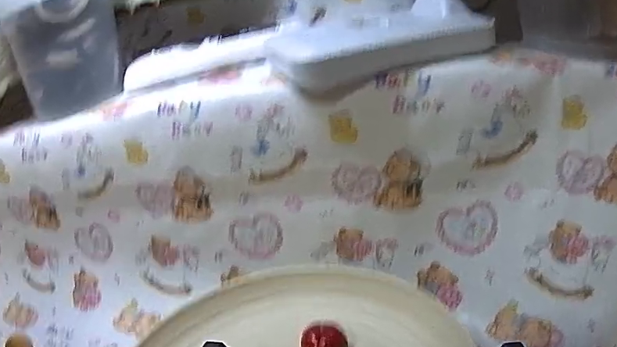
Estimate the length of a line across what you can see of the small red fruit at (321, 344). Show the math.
Actual span: about 2.6 cm
Edge pixels: (300, 346), (348, 342)
Span in pixels = sqrt((348 - 300)^2 + (346 - 342)^2) = 48 px
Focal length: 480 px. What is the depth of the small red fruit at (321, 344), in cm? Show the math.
Distance from the camera = focal length * actual span / span in pixels = 480 * 2.6 / 48 = 26.0 cm
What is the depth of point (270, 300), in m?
0.30
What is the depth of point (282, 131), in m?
0.26
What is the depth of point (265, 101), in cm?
25.7
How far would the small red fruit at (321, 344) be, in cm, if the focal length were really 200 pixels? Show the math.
Distance from the camera = focal length * actual span / span in pixels = 200 * 2.6 / 48 = 10.8 cm
